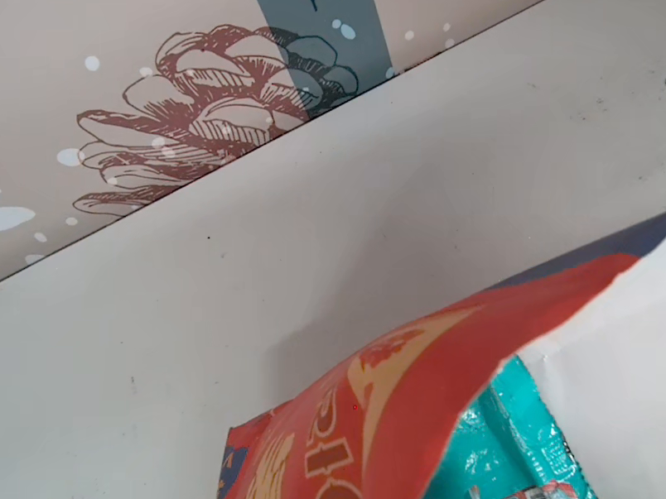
is the surface at (149, 144) more distant from the lens than the surface at (156, 455)
Yes or no?
=> yes
How far away from the viewer does the surface at (285, 166) sit? Tell me briefly.
=> 49.1 centimetres, roughly.
Please verify whether the lens is less than 28 centimetres from the surface at (68, 13). Yes or no?
=> no
